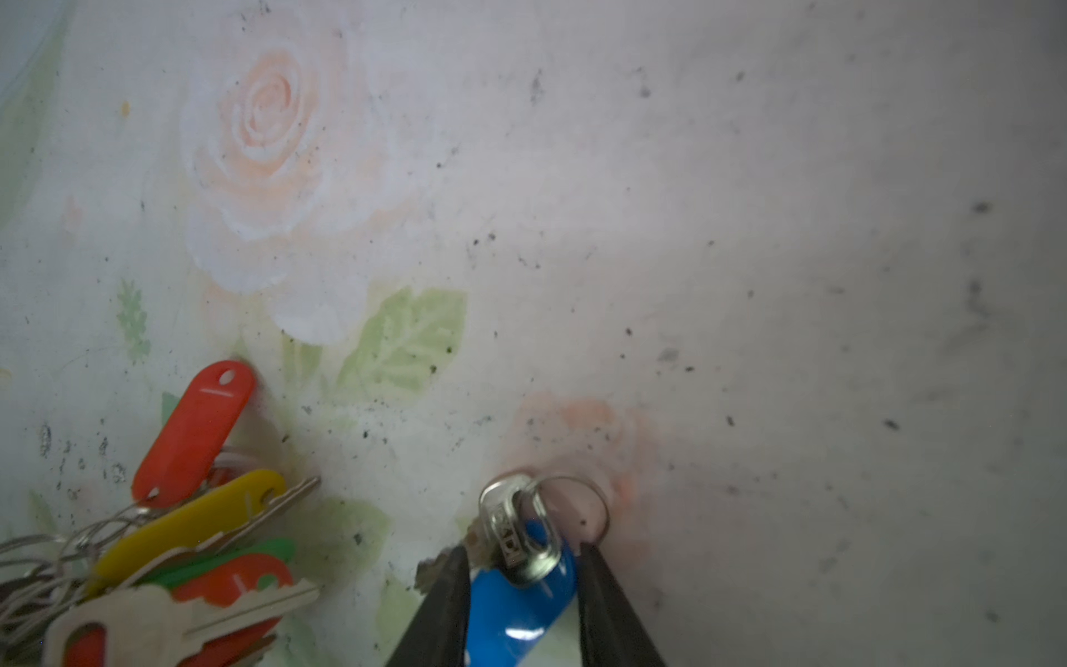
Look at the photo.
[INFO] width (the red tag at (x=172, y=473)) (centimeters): 2.0
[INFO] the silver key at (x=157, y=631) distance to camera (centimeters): 9.4
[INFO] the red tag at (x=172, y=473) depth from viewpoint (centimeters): 12.2
